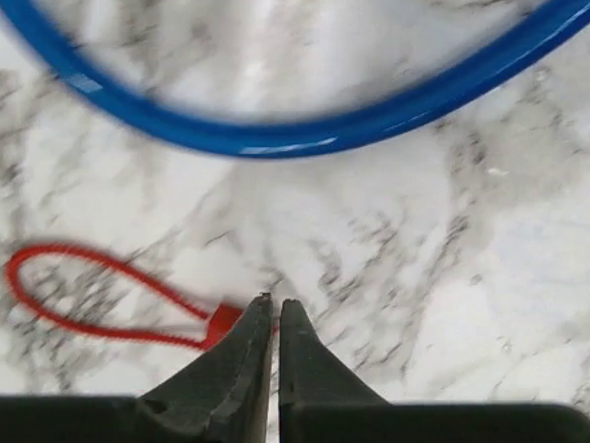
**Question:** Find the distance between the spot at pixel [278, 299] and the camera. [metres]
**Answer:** 0.243 metres

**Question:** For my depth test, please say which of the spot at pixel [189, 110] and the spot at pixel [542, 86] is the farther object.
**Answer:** The spot at pixel [189, 110]

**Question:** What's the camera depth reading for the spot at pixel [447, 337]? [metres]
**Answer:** 0.238 metres

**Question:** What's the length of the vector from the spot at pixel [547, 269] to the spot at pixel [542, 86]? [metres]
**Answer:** 0.077 metres

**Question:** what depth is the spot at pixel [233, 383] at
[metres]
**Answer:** 0.085 metres

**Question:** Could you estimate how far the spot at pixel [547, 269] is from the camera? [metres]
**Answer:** 0.207 metres

